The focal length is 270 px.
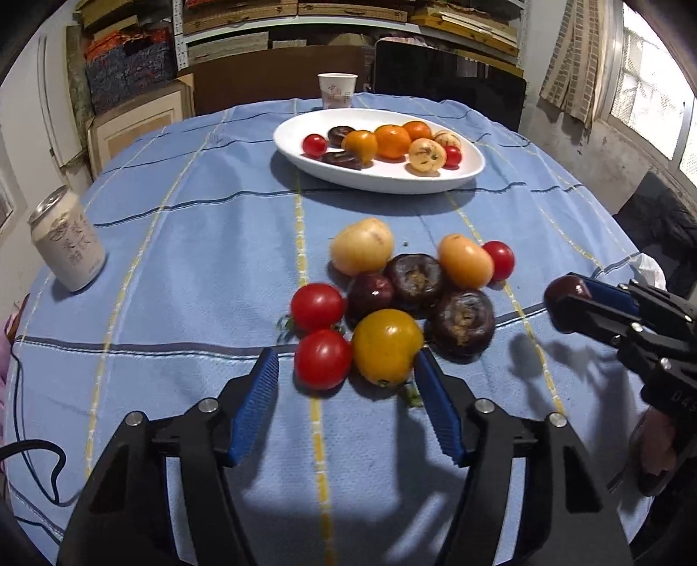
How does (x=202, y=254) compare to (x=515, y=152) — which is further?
(x=515, y=152)

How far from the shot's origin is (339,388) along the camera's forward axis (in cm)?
13.5

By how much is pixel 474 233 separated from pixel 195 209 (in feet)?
0.89

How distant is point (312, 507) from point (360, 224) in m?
0.16

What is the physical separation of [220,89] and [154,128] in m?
0.36

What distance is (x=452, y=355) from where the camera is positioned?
15.0 centimetres

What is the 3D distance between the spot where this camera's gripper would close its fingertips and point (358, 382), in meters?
0.02

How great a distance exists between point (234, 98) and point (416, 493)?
1405 mm

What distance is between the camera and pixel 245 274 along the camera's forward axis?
18.2 cm

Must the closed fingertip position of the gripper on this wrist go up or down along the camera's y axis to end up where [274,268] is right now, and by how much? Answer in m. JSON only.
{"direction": "up", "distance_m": 0.048}

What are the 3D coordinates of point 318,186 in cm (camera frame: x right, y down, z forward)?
(-2.7, -10.1, 25.6)

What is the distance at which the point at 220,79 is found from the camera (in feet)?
2.80

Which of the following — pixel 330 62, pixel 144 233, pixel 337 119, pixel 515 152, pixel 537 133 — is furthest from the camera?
pixel 537 133

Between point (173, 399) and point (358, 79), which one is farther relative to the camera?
point (358, 79)

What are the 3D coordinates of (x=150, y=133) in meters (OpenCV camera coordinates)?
(-0.456, -0.362, 0.428)

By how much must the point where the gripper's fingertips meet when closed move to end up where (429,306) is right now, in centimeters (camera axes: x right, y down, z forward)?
(5.2, -2.3, 2.8)

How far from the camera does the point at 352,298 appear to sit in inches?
5.96

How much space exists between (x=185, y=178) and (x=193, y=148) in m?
0.12

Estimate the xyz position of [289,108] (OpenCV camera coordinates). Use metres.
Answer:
(-0.118, -0.380, 0.469)

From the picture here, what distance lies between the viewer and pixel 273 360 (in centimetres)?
11.5

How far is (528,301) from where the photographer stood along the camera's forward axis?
178 millimetres

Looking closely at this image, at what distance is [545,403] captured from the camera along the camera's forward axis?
0.12 m

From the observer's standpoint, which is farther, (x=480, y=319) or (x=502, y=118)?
(x=502, y=118)

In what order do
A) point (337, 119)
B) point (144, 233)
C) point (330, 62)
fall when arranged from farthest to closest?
point (330, 62) > point (337, 119) > point (144, 233)

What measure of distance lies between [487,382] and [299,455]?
0.11 m

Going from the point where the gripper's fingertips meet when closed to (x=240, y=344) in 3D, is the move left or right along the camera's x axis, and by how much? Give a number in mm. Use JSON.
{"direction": "left", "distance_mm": 61}

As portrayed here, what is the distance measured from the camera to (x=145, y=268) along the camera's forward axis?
7.17 inches
